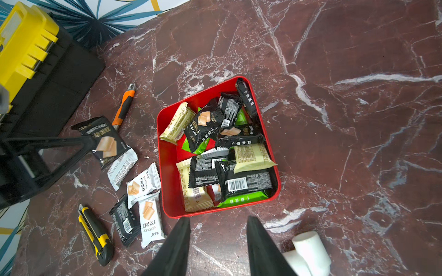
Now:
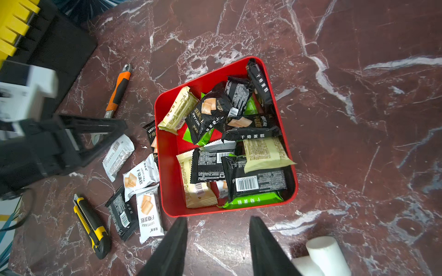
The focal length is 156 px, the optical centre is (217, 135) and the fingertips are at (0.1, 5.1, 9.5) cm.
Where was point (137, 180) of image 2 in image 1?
[140, 188]
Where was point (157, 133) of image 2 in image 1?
[158, 144]
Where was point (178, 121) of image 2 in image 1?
[177, 132]
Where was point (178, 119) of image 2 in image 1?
[178, 131]
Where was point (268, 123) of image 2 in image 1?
[254, 131]
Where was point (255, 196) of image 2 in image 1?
[245, 196]
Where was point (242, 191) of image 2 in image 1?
[233, 191]
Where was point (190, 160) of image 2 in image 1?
[188, 167]
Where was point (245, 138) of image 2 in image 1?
[235, 145]
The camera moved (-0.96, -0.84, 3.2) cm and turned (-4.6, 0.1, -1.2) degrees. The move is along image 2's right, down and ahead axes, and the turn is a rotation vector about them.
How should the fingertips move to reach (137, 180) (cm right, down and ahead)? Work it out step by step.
Match in image 1: (140, 188)
Lens distortion: small
Without the rotation = (140, 188) rotated by (4.6, -0.1, 1.2) degrees = (141, 173)
Parallax in y = 173 - 180 = -7 px, too small to triangulate
Estimated depth ~ 30.4 cm
Right of the camera ~ -15.5 cm
Down from the camera ~ 8.2 cm
Offset = (right, down, depth) - fingertips = (-15.5, 8.2, 30.4) - (0.1, 5.1, 9.5) = (-15.6, 3.1, 20.9) cm
Between the fingers? no
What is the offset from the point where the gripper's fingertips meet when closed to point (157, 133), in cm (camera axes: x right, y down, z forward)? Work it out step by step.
Match in image 1: (158, 144)
Lens distortion: small
Without the rotation = (158, 144) rotated by (4.6, -0.1, 1.2) degrees = (158, 130)
Parallax in y = 130 - 133 = -3 px, too small to triangulate
Estimated depth ~ 25.4 cm
Right of the camera = (x - centre x) * depth / focal length = (157 - 217) * 25.4 / 156 = -9.8 cm
Down from the camera = (y - centre y) * depth / focal length = (133 - 135) * 25.4 / 156 = -0.3 cm
Offset = (right, down, depth) - fingertips = (-9.8, -0.3, 25.4) - (0.1, 5.1, 9.5) = (-9.9, -5.4, 15.9) cm
Between the fingers? no
